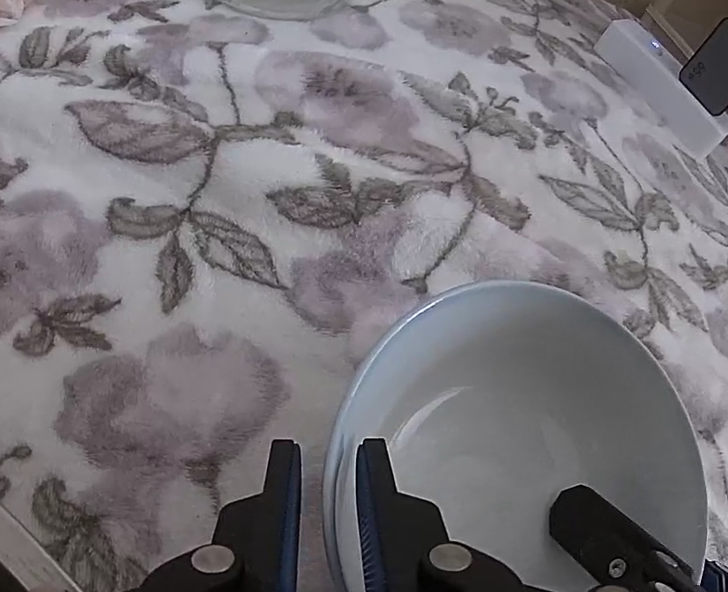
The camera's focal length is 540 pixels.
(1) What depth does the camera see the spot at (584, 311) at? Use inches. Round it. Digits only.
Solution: 6
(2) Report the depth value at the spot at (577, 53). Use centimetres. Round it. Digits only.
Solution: 33
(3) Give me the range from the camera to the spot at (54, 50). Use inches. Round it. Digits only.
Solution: 8
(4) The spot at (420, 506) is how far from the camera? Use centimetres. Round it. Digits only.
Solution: 9
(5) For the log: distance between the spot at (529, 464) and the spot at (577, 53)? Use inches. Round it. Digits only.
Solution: 12
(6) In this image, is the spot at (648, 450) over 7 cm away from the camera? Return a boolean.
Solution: true
